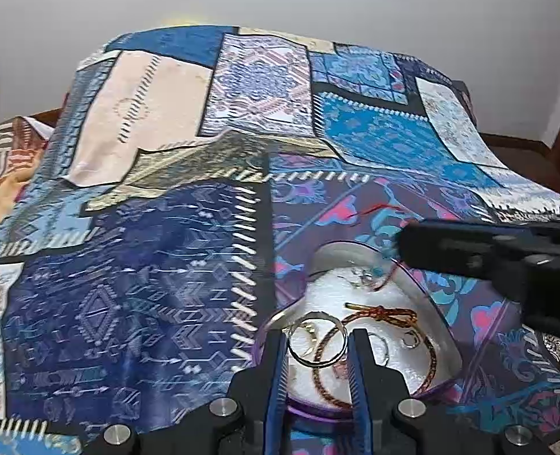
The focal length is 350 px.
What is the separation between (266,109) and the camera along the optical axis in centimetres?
52.6

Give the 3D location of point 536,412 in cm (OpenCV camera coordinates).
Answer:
(15.6, 11.3, 15.1)

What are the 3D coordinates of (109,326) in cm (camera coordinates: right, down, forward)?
(-9.7, 5.3, 17.4)

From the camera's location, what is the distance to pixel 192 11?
3.685ft

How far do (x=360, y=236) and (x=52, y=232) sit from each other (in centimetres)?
25.0

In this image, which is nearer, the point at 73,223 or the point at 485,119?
the point at 73,223

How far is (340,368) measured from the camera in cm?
15.1

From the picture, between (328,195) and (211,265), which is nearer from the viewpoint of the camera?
(211,265)

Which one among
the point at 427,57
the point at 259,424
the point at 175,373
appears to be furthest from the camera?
the point at 427,57

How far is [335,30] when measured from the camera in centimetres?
125.7

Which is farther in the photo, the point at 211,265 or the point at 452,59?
the point at 452,59

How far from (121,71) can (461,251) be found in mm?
554

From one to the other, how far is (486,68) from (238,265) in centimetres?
180.3

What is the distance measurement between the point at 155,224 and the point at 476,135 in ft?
2.054

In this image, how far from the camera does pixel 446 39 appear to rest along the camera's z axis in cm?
130.8

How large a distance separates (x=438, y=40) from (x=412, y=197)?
1457mm

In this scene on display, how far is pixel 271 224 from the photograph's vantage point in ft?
0.777

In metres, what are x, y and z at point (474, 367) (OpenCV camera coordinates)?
(0.118, 0.085, 0.179)

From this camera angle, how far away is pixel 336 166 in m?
0.301

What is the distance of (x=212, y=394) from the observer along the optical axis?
0.158 meters

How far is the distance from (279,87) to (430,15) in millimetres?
1149

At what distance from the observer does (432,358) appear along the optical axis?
154 mm

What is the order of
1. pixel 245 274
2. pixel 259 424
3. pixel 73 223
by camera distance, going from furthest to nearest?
pixel 73 223, pixel 245 274, pixel 259 424
